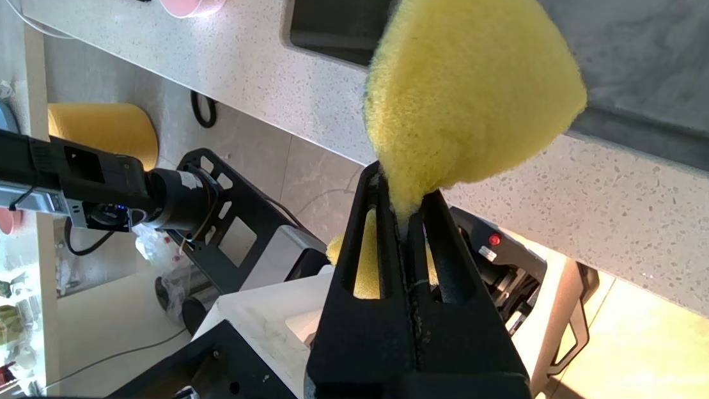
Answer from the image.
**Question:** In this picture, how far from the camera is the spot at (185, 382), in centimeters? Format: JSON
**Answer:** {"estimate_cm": 29.1}

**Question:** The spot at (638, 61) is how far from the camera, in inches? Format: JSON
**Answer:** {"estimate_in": 18.1}

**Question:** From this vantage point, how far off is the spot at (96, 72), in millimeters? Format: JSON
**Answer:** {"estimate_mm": 2554}

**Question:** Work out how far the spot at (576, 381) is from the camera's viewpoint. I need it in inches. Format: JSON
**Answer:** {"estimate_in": 48.1}

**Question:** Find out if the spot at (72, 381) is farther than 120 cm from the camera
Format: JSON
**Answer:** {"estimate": true}

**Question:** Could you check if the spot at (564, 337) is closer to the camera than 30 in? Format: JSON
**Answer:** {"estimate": false}

